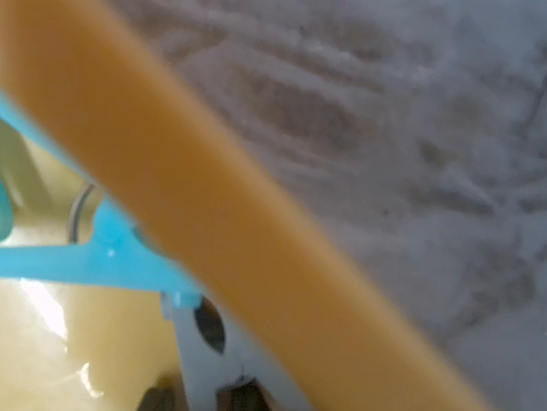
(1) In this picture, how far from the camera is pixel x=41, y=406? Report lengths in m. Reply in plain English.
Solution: From the lens, pixel x=41, y=406 is about 0.094 m away.
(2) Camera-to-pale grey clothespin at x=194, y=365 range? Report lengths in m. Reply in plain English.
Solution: The pale grey clothespin at x=194, y=365 lies at roughly 0.087 m from the camera.
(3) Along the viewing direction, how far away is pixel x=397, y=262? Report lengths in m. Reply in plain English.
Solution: Along the camera's viewing axis, pixel x=397, y=262 is 0.100 m out.
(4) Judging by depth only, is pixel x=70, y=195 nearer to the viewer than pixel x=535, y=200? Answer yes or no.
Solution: Yes
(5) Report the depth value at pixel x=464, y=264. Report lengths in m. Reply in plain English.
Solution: Pixel x=464, y=264 sits 0.103 m from the camera.
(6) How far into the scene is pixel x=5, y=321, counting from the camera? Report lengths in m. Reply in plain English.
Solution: Looking through the camera, pixel x=5, y=321 is about 0.087 m away.
